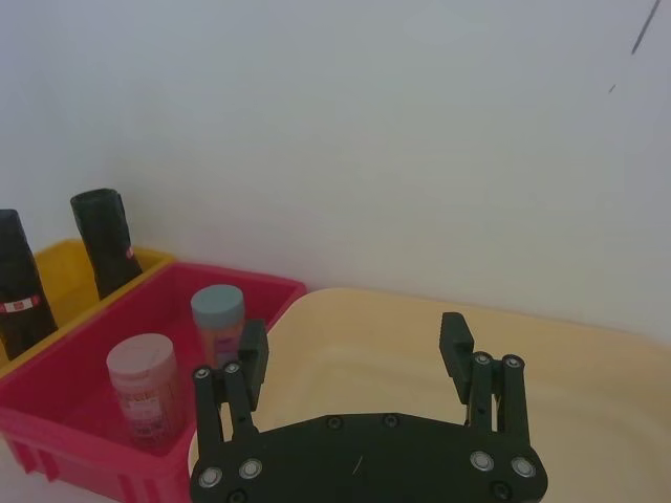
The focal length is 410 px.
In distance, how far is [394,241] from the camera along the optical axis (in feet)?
1.362

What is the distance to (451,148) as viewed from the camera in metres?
0.354

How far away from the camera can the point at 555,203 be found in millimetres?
341

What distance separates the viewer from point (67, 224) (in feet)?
1.832

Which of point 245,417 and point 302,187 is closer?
point 245,417

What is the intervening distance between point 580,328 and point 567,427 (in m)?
0.086

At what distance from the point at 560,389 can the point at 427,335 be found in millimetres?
130

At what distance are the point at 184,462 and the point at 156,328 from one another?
246mm

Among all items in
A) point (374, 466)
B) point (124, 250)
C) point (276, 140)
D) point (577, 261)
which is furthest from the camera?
point (124, 250)

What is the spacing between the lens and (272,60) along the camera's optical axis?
1.235 ft

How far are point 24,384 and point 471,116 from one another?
1.377 feet

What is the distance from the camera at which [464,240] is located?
386 millimetres

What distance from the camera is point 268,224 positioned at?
457mm

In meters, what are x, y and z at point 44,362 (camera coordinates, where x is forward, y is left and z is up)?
(0.341, 0.245, -0.093)

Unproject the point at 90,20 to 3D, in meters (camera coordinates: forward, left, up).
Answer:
(0.412, 0.249, 0.233)

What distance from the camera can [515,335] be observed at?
15.32 inches

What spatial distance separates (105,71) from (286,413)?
399mm

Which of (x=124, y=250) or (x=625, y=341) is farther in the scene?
(x=124, y=250)

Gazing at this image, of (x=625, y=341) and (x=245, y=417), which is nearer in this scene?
(x=245, y=417)

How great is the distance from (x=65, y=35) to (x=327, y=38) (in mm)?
292

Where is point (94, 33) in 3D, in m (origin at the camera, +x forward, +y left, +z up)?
(0.417, 0.248, 0.223)

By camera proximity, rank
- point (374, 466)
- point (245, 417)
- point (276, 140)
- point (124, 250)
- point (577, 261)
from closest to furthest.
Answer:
point (374, 466) → point (245, 417) → point (577, 261) → point (276, 140) → point (124, 250)

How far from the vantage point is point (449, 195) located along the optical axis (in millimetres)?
373
